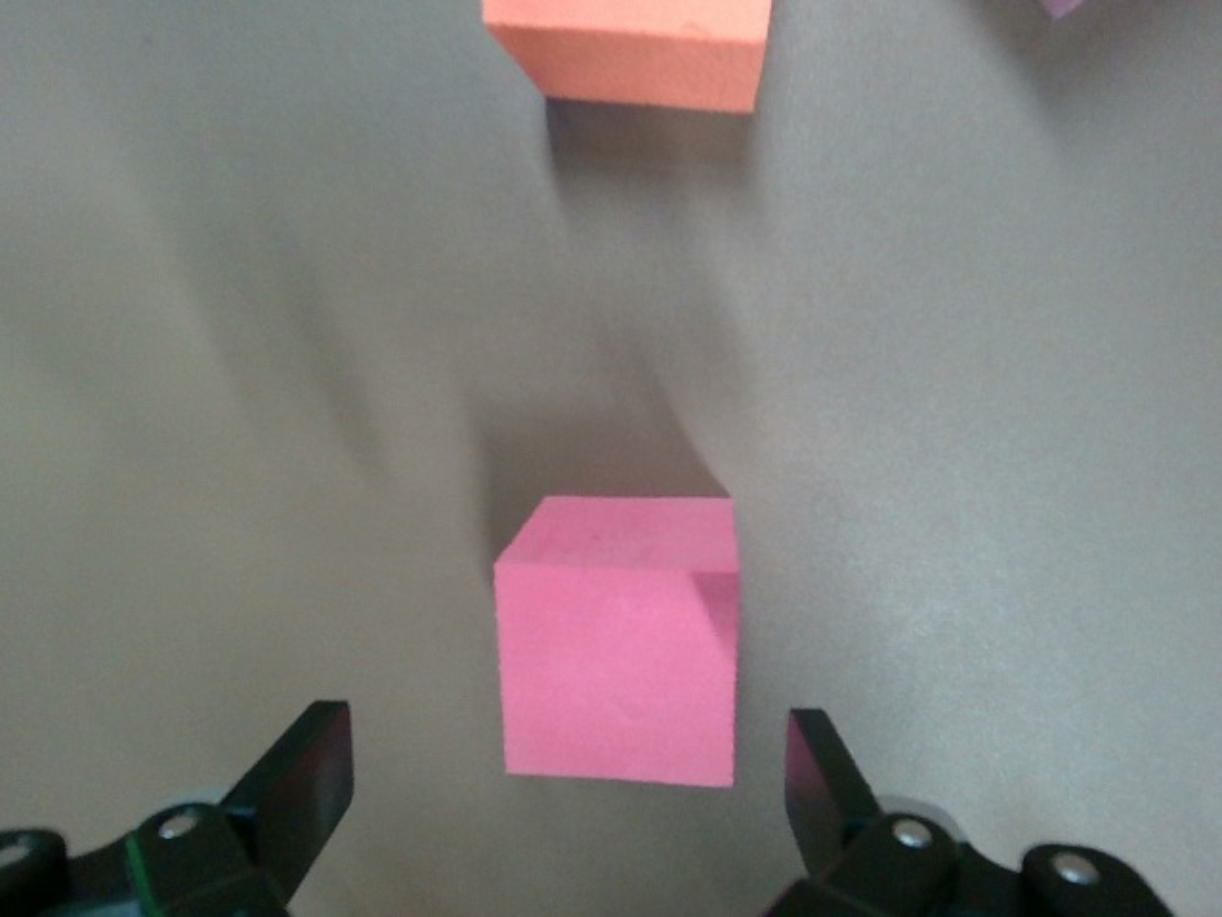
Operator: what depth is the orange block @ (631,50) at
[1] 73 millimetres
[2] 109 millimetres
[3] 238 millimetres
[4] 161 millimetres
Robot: 4
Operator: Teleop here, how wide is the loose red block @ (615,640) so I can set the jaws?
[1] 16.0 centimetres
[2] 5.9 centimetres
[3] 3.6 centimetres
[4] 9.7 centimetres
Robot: 2
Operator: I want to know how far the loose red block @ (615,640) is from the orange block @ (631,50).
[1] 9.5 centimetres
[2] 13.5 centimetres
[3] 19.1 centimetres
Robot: 2
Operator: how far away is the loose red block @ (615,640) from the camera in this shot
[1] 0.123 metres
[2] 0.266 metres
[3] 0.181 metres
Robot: 3
